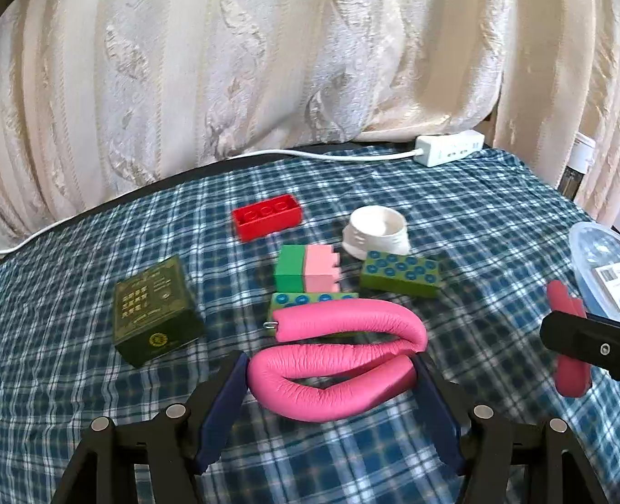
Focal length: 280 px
In camera coordinates, the spot at 510,487 has a depth of 3 inches.
The straight-line distance between the spot at 204,238 and the spot at 403,444 is 10 inches.
The picture puts the spot at 97,321 at a depth of 8 inches.
The distance between the camera and the spot at 409,385 comes out to 4 inches.
Seen from the camera, the spot at 204,238 lies at a depth of 11 inches.
The spot at 305,492 appears at a camera distance of 4 inches.
The spot at 305,492 and the spot at 510,487 are 5 inches apart.
